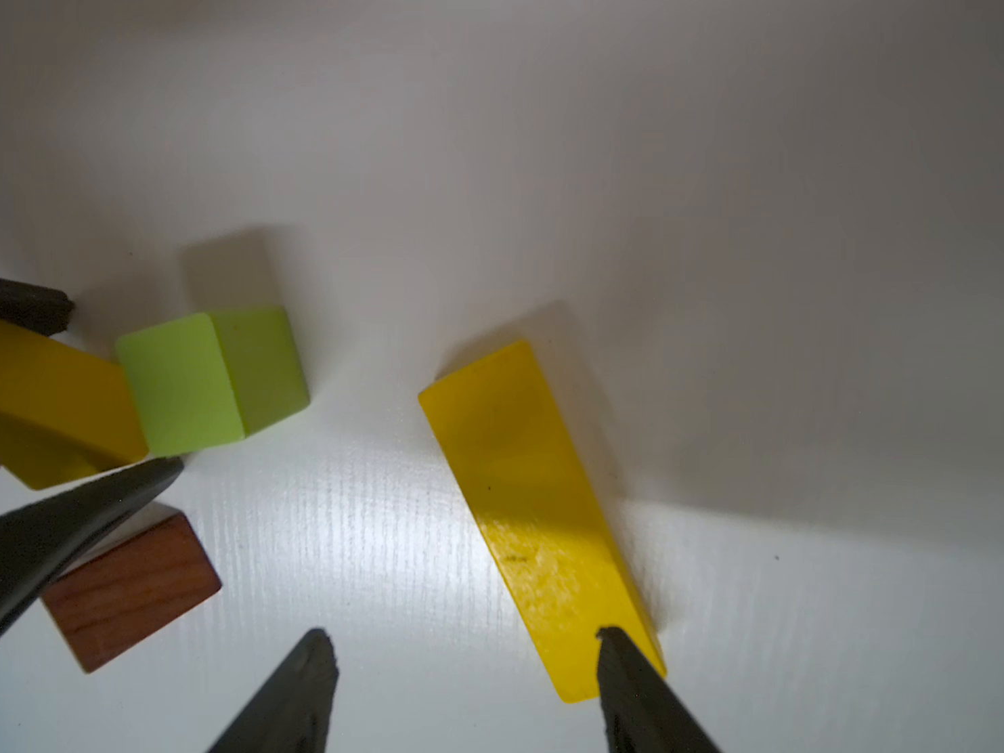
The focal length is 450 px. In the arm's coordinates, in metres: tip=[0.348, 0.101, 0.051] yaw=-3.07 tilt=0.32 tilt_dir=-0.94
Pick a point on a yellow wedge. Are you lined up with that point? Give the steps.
Yellow wedge: at (535, 506)
Going straight down, the gripper lands at: (485, 547)
Error right in the image ~ 0.015 m
Error up in the image ~ 0.022 m
Image right, in the arm's axes = (cos(yaw), sin(yaw)) = (cos(-3.07), sin(-3.07)) = (-0.997, -0.072)
Image up, in the arm's axes = (-sin(yaw), cos(yaw)) = (0.072, -0.997)
Move = error right * image right + error up * image up = 0.015 * (-0.997, -0.072) + 0.022 * (0.072, -0.997) = (-0.013, -0.023) m
New position = tip + move = (0.348, 0.101) + (-0.013, -0.023) = (0.335, 0.078) m
Distance to move = sqrt((-0.013)**2 + (-0.023)**2) = 0.026 m
Lined up (within 0.02 m)? 0.026 >= 0.02, so no
